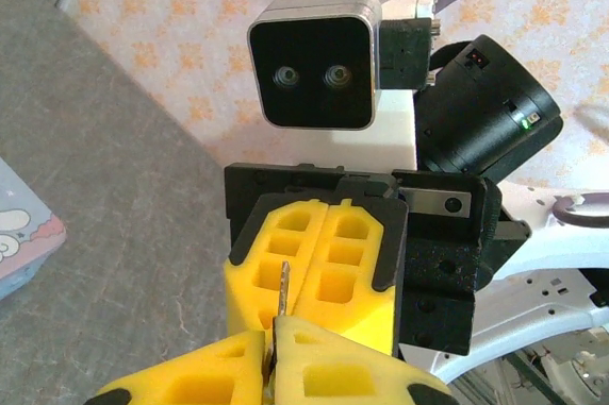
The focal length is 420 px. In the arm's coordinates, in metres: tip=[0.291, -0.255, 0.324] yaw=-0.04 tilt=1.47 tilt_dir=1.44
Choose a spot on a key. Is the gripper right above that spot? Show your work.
Key: pixel (282, 294)
Spot straight below the gripper: below the image
Offset right in the image ≈ 0.004 m
Offset up in the image ≈ 0.015 m
Image right, in the arm's axes = (cos(yaw), sin(yaw)) = (cos(-0.04), sin(-0.04)) = (0.999, -0.040)
Image up, in the arm's axes = (-sin(yaw), cos(yaw)) = (0.040, 0.999)
Move = offset right × image right + offset up × image up = 0.004 × (0.999, -0.040) + 0.015 × (0.040, 0.999) = (0.005, 0.015) m
New position = tip + move = (0.291, -0.255) + (0.005, 0.015) = (0.296, -0.240) m
Length of the move = √(0.005² + 0.015²) = 0.016 m
Lined up (within 0.02 m)? 0.016 < 0.02, so yes
